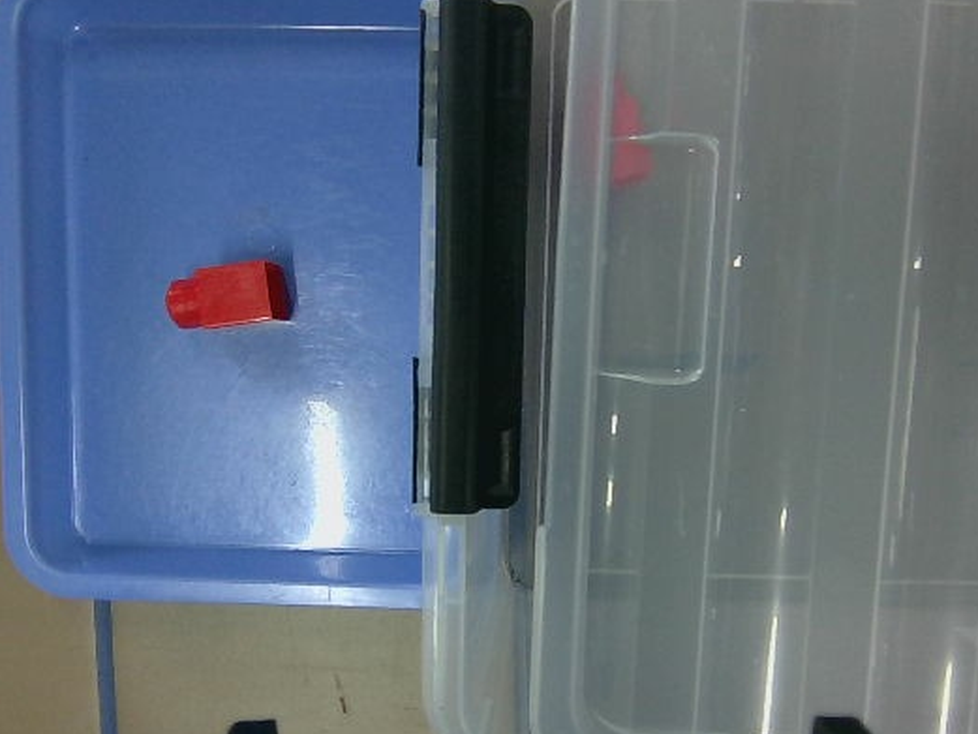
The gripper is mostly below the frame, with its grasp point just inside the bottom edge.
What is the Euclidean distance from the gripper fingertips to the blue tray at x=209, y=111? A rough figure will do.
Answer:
41 centimeters.
